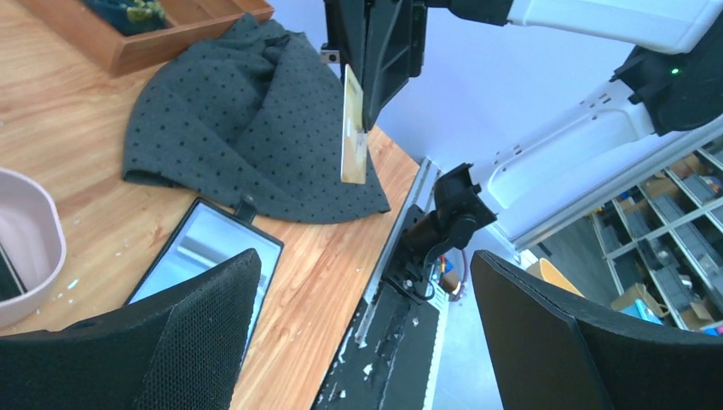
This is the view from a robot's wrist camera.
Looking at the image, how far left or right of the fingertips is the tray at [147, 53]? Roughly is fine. 26 centimeters left
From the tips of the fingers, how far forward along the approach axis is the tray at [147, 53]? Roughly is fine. roughly 32 centimeters
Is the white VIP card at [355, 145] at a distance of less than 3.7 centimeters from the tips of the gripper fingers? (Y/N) N
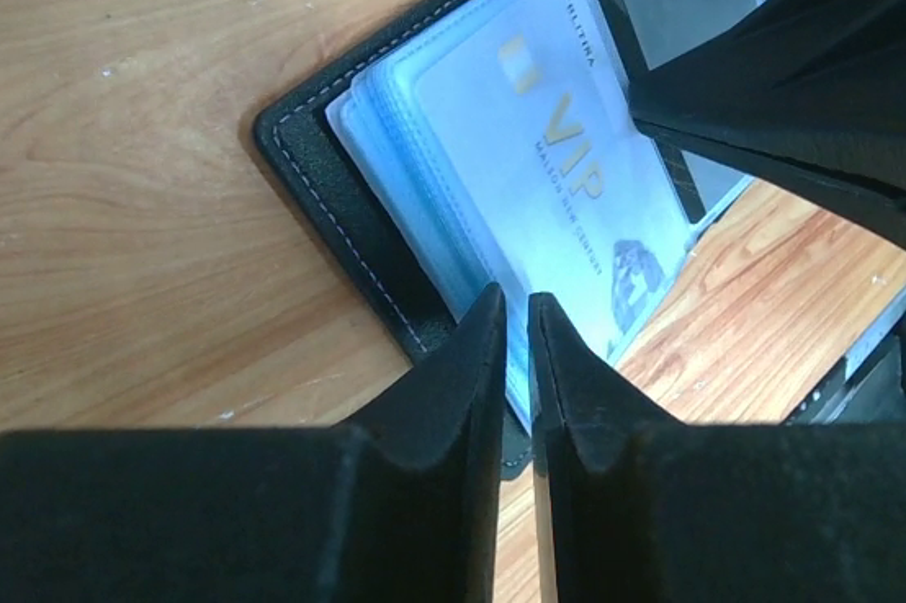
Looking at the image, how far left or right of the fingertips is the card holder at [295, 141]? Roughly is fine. 4 centimeters left
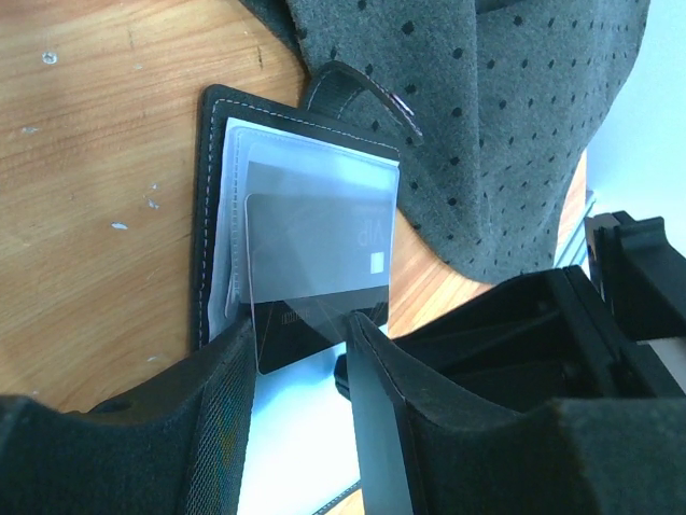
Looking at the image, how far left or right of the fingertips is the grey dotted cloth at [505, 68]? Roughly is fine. 10 centimeters right
